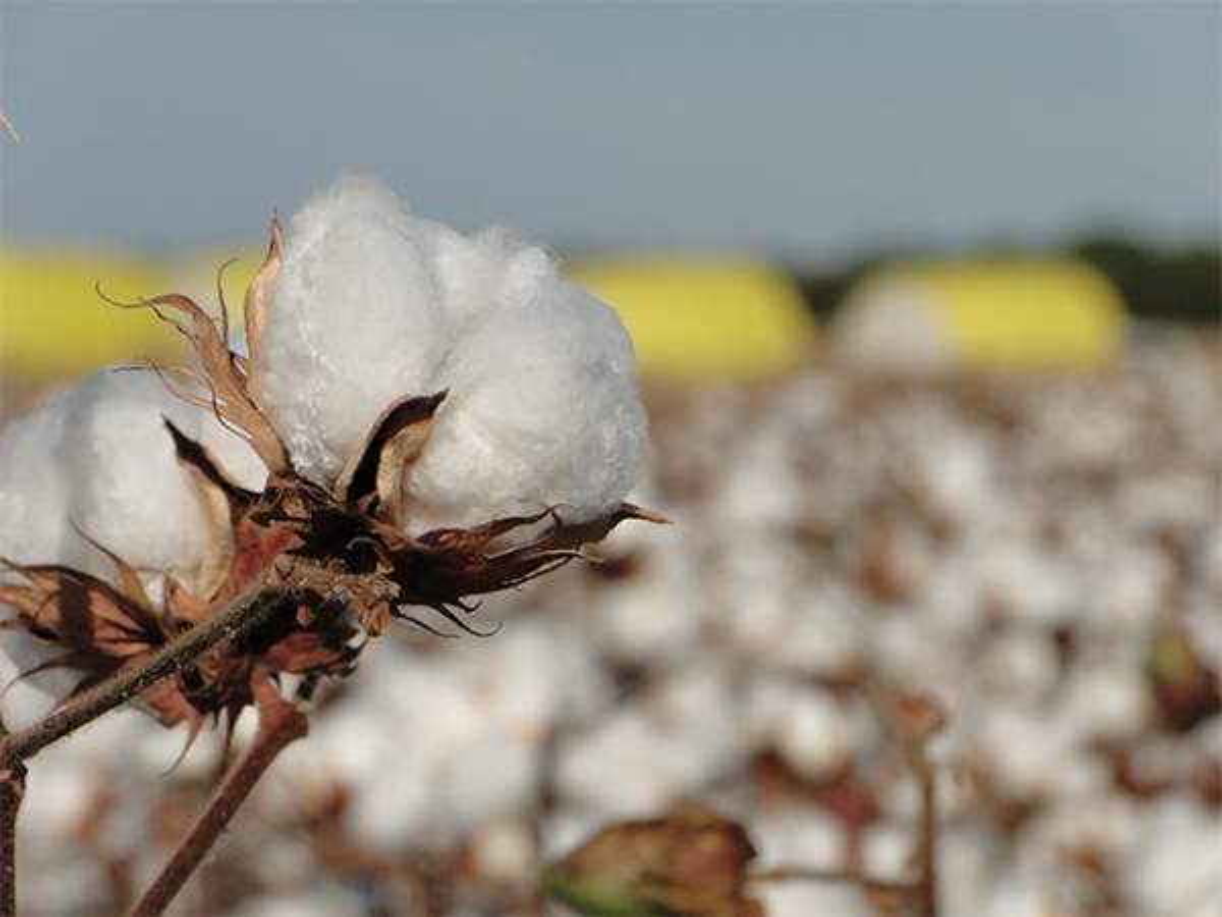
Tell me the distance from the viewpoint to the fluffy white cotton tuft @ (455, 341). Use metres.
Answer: Maybe 0.493 m.
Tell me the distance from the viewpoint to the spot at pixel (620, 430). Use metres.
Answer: Maybe 0.492 m.
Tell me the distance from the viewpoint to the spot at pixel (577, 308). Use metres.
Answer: Maybe 0.492 m.
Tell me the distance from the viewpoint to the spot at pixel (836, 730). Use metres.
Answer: Maybe 0.610 m.
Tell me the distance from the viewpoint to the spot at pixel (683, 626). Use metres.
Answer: Maybe 0.641 m.
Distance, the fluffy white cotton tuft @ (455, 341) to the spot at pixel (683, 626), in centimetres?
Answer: They're about 16.7 cm apart.
